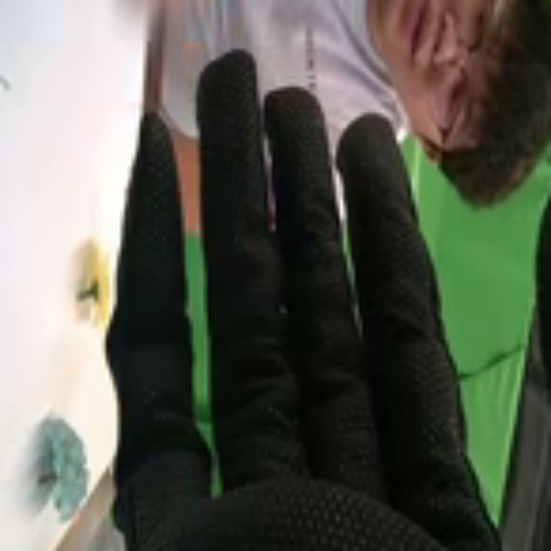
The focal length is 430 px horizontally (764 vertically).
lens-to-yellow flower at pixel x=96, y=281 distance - 37.8cm
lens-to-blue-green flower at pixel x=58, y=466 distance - 32.8cm
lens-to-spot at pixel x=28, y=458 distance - 31.5cm
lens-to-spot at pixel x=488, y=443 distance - 138.4cm
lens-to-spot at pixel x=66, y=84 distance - 31.3cm
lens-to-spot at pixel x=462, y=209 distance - 133.4cm
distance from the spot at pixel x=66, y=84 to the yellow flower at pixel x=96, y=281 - 10.2cm
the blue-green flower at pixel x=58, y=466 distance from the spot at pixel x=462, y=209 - 127.9cm
